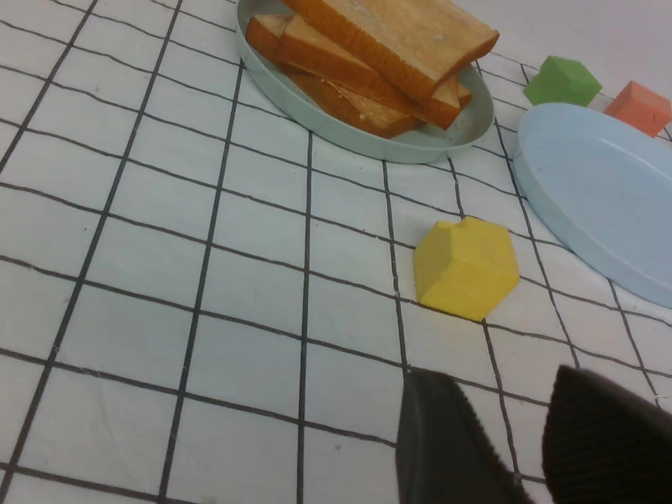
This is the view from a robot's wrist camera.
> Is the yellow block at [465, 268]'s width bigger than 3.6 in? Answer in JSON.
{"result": false}
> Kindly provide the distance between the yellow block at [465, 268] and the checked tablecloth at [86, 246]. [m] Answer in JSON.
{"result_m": 0.164}
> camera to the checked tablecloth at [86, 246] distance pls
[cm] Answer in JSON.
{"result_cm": 25.0}
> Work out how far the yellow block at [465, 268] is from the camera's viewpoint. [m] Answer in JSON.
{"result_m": 0.282}
